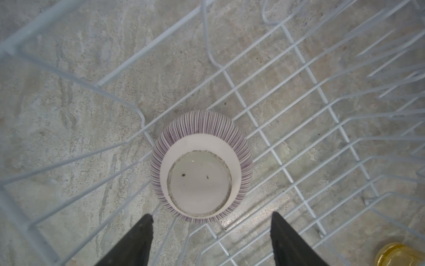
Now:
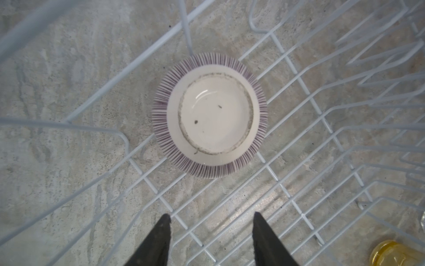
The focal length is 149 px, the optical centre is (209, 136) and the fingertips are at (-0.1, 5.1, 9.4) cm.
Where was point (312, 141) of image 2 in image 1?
[318, 132]
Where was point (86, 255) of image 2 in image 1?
[97, 218]
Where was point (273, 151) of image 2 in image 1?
[278, 138]
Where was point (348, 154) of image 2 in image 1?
[354, 145]
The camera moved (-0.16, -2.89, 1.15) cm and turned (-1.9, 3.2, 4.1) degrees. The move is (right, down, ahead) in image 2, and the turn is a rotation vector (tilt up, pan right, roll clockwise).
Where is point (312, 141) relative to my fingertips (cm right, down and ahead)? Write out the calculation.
Same point in image 1: (318, 132)
Lens distortion: small
With the camera's turn undone = (318, 132) rotated by (1.9, -3.2, -4.1) degrees = (305, 120)
Parallax in y = 120 - 141 = -21 px
Pixels from centre = 120 - 136 = -16 px
Depth = (focal length × move down - pixels from centre × move ahead) / parallax = (149 × (-2.89) - (-16) × 1.15) / (-21) = (-430.61 - (-18.4)) / (-21) = -412.21 / (-21) = 19.6 cm
Right of the camera = (x - centre x) × depth / focal length = (312 - 209) × 19.6 / 149 = 13.5 cm
Down from the camera = (y - centre y) × depth / focal length = (141 - 136) × 19.6 / 149 = 0.7 cm
From the fingertips = (right, down, depth) - fingertips = (13.5, 0.7, 19.6) - (-0.1, 5.1, 9.4) = (13.6, -4.4, 10.2) cm
Between the fingers? no
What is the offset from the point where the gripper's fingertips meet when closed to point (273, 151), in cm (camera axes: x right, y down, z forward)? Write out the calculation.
Same point in image 1: (278, 138)
Lens distortion: small
With the camera's turn undone = (278, 138) rotated by (1.9, -3.2, -4.1) degrees = (268, 129)
Parallax in y = 129 - 151 = -22 px
Pixels from centre = 129 - 136 = -7 px
Depth = (focal length × move down - pixels from centre × move ahead) / parallax = (149 × (-2.89) - (-7) × 1.15) / (-22) = (-430.61 - (-8.05)) / (-22) = -422.56 / (-22) = 19.2 cm
Right of the camera = (x - centre x) × depth / focal length = (273 - 209) × 19.2 / 149 = 8.2 cm
Down from the camera = (y - centre y) × depth / focal length = (151 - 136) × 19.2 / 149 = 1.9 cm
From the fingertips = (right, down, depth) - fingertips = (8.2, 1.9, 19.2) - (-0.1, 5.1, 9.4) = (8.3, -3.2, 9.8) cm
Between the fingers? no
